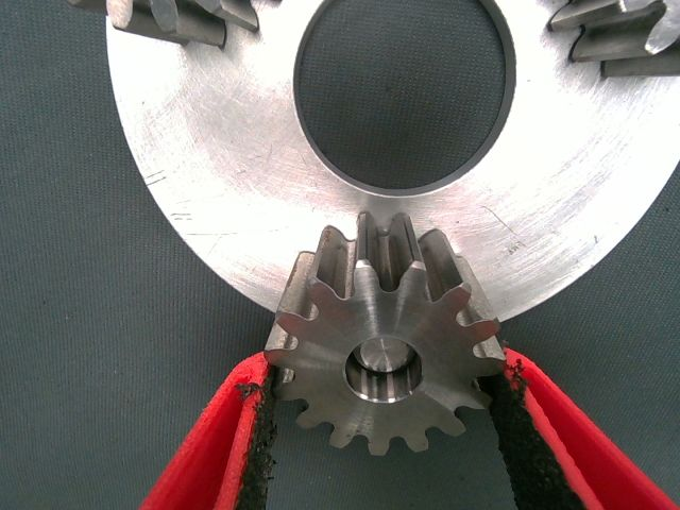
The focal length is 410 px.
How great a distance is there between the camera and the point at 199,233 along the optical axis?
109 mm

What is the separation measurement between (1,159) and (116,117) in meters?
0.038

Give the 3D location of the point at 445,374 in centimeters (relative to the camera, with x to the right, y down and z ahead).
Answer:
(1.9, 2.4, 8.0)

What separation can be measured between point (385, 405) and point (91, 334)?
0.104m

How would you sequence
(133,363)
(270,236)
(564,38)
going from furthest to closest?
(133,363), (270,236), (564,38)

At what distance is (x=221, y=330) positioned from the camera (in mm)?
128

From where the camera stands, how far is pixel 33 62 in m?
0.100

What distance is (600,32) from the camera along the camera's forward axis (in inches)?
3.09

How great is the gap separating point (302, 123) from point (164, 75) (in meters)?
0.033

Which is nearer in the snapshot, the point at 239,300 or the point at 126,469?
the point at 239,300

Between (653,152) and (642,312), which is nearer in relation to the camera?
(653,152)

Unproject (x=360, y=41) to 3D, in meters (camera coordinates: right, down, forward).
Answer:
(0.003, -0.047, 0.093)

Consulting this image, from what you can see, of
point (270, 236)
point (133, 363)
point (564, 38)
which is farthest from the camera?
point (133, 363)

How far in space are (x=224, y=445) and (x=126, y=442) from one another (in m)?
0.107

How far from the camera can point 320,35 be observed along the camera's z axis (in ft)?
0.301

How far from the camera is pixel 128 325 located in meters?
0.130

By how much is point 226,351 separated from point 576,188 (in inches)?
4.35

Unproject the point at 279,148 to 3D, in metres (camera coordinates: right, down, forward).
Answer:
(-0.016, -0.025, 0.099)

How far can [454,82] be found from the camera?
95 millimetres

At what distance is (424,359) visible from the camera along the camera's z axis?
0.257 ft

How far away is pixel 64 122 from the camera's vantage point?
0.105m

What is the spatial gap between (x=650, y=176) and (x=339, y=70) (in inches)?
3.06

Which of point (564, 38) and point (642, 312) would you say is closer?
point (564, 38)
